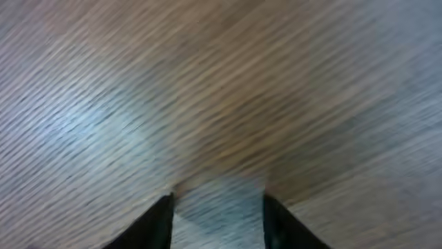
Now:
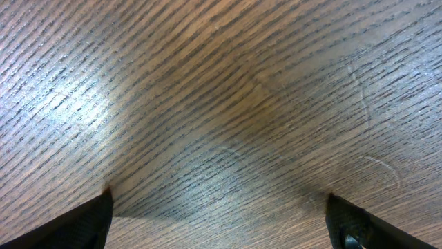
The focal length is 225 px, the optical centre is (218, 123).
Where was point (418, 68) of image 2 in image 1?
out of view
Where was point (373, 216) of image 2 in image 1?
on the gripper
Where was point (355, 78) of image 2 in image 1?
out of view
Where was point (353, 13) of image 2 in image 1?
out of view
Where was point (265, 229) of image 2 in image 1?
out of view
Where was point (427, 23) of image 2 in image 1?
out of view
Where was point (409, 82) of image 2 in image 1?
out of view
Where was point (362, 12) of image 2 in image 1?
out of view
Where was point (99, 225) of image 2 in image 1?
on the gripper
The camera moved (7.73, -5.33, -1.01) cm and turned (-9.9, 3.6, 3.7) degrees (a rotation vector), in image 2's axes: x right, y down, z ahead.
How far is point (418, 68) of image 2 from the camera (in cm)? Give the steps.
Same point in image 1: out of view, so can't triangulate
Depth ≈ 7.2 cm
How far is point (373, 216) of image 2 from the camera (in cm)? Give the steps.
Same point in image 1: it moves with the camera, so can't triangulate
Depth ≈ 7.2 cm
